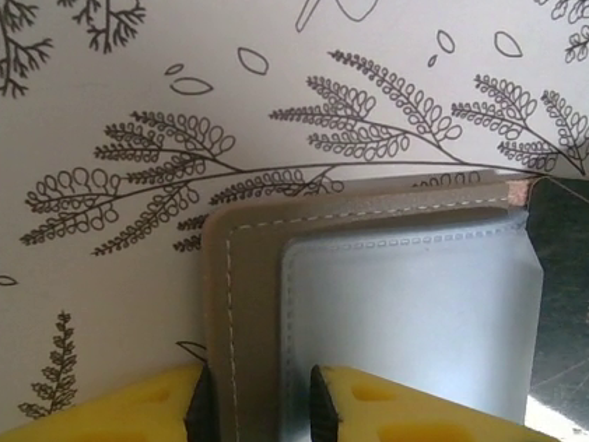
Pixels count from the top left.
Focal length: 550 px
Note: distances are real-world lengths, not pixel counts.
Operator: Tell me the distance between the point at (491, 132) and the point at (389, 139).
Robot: approximately 2.2 cm
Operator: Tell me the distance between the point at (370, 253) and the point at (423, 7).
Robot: approximately 4.2 cm
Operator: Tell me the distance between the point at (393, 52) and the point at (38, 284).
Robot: approximately 6.7 cm
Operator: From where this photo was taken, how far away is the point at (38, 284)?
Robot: approximately 7.9 cm
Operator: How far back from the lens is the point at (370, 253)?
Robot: approximately 9.4 cm
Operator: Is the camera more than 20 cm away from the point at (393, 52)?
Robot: nope
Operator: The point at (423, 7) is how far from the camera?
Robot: approximately 9.0 cm
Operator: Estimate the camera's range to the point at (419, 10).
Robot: approximately 9.0 cm
